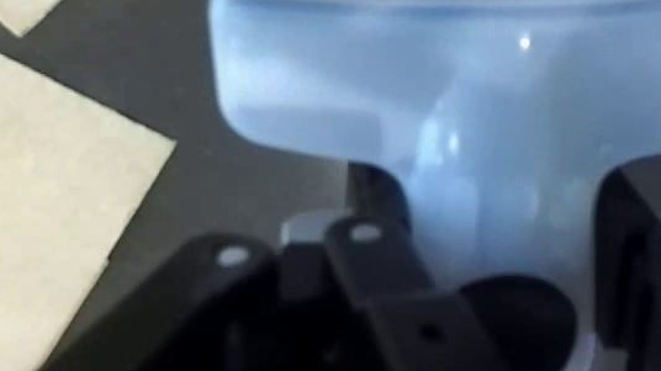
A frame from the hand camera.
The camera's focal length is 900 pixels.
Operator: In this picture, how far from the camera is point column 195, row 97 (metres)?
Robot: The depth is 0.236m.
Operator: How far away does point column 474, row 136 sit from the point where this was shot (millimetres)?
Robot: About 138mm.
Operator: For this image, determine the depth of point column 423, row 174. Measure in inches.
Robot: It's about 5.6in away.
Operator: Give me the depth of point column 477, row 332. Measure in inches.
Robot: Estimated at 4.0in.
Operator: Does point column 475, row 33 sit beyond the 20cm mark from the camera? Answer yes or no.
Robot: no
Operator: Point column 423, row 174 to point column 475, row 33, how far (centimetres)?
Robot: That's roughly 2.4cm.
